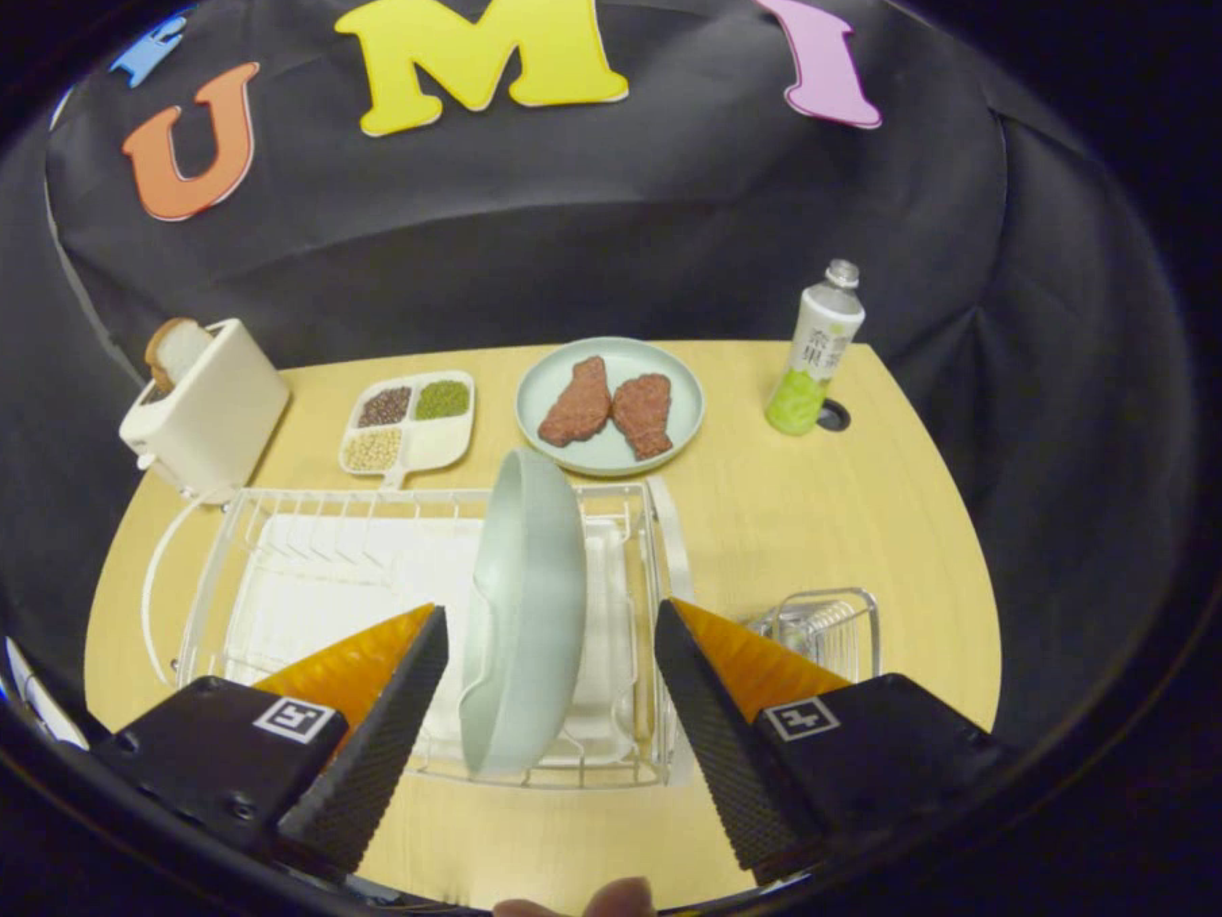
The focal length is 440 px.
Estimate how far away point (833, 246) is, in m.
0.512
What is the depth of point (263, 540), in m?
0.389
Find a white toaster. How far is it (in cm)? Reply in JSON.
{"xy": [197, 432], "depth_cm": 36.2}
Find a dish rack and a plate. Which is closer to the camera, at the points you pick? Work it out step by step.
Dish rack: at (330, 561), depth: about 37.2 cm
Plate: at (600, 455), depth: about 45.0 cm
Comparison: 37.2 < 45.0
Answer: dish rack
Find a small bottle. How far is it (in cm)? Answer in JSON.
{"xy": [833, 313], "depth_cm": 31.2}
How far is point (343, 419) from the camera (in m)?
0.535
